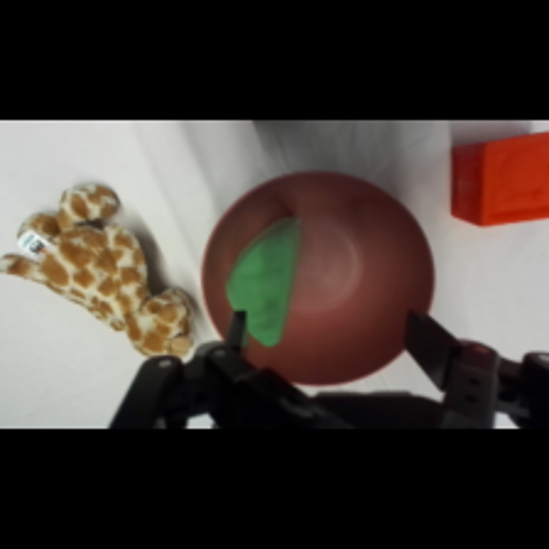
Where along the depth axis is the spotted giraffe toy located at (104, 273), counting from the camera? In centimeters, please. about 26.2 centimeters
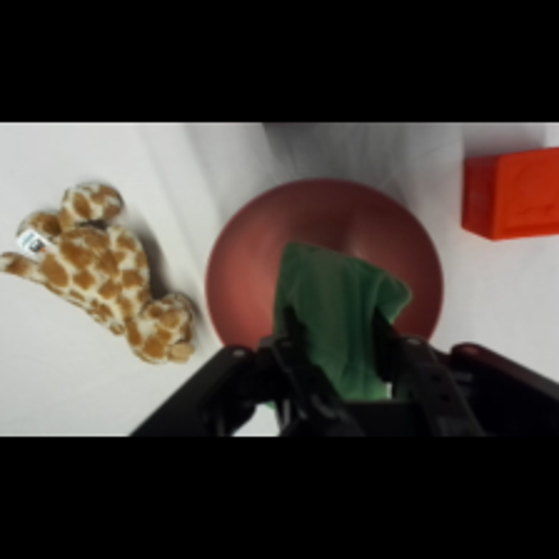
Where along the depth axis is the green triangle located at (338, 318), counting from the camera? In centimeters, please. about 14.0 centimeters
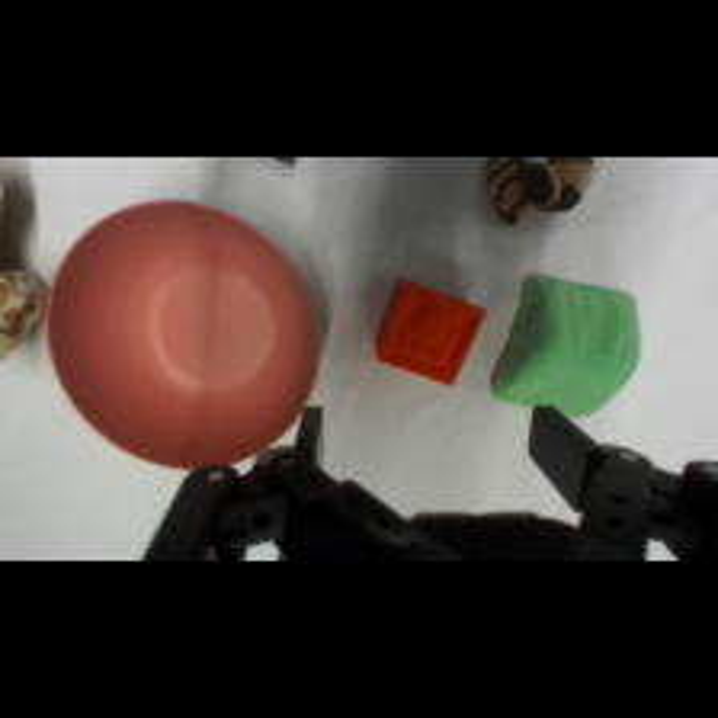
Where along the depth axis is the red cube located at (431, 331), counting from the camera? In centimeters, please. about 25.6 centimeters
